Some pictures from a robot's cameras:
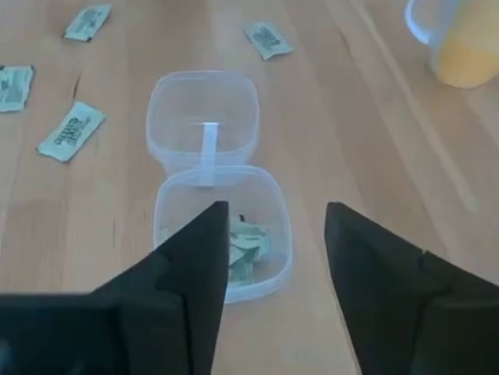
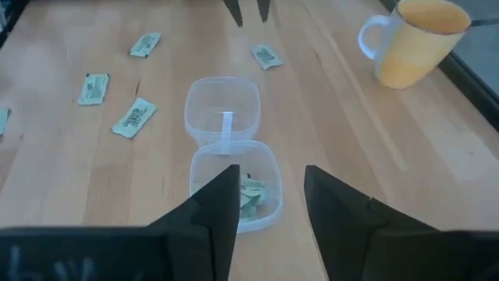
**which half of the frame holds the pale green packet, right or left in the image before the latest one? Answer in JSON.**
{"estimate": "left"}

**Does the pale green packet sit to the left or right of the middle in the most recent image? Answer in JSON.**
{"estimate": "left"}

